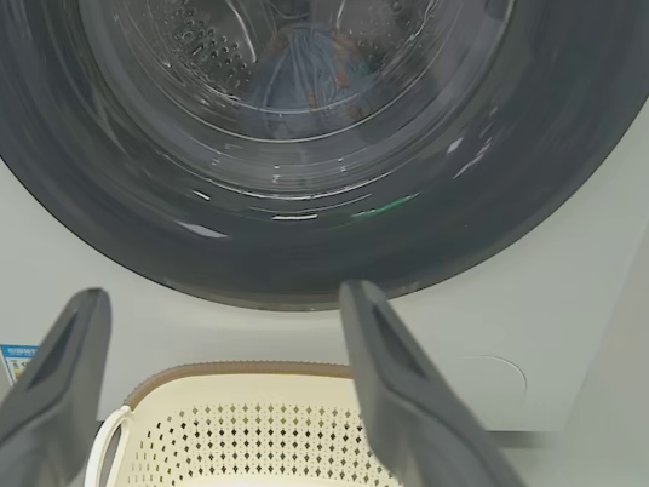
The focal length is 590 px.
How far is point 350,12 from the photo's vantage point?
450 mm

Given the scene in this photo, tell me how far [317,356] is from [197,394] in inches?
4.74

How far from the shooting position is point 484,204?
456 millimetres

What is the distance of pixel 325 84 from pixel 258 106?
57mm

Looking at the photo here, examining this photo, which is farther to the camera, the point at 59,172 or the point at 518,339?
the point at 518,339

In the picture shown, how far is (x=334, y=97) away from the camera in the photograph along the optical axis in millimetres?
480

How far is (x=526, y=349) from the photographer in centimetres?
59.5

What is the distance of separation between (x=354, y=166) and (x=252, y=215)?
0.09m

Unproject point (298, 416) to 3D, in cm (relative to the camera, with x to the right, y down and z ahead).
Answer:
(-2.5, 16.6, 57.4)

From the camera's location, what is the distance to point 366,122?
0.48 m

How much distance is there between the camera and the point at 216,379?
1.786 ft

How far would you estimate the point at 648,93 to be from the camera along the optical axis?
1.374 feet

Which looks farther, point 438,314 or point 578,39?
point 438,314

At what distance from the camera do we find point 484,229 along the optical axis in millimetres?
463

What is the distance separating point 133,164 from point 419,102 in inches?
8.84

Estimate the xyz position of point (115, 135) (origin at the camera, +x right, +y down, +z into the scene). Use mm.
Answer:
(-160, -84, 437)

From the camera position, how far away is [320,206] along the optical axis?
0.47m

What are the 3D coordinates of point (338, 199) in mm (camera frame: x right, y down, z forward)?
(10, -34, 476)

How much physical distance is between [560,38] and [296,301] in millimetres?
265

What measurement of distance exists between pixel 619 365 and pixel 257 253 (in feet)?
1.82
